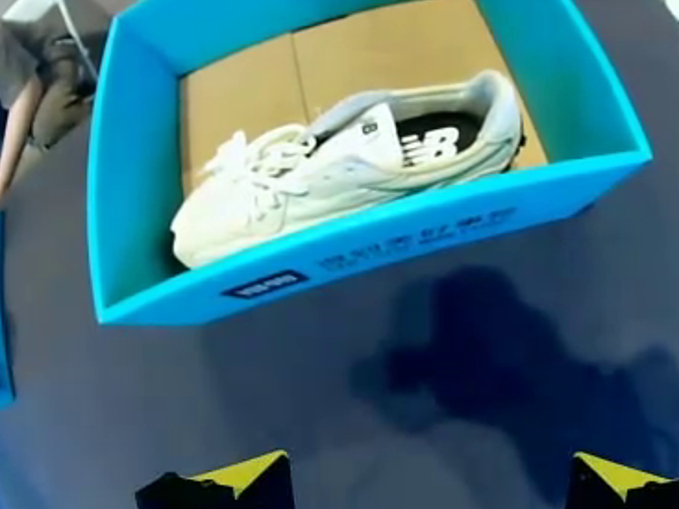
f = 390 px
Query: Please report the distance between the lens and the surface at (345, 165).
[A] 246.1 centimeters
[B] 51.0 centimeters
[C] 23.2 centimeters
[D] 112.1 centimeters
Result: C
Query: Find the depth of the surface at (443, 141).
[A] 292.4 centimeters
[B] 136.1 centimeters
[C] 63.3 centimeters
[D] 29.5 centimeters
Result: D
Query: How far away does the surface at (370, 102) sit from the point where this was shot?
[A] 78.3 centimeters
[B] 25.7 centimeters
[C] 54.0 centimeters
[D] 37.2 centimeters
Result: B
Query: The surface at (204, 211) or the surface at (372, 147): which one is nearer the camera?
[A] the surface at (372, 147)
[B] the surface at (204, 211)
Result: A
